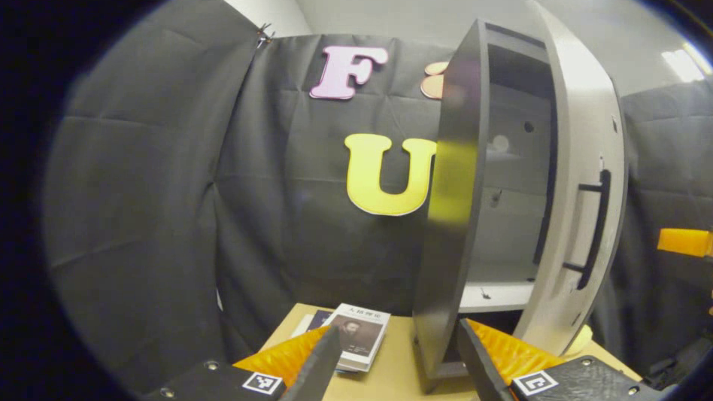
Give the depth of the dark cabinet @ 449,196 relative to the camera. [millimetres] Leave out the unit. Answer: 472
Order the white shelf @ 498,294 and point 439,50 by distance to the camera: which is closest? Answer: white shelf @ 498,294
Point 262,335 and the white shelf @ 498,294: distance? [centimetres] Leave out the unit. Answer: 101.9
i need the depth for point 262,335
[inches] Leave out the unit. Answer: 35.3
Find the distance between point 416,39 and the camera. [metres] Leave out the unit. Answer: 0.897
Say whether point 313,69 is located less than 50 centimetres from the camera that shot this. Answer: No
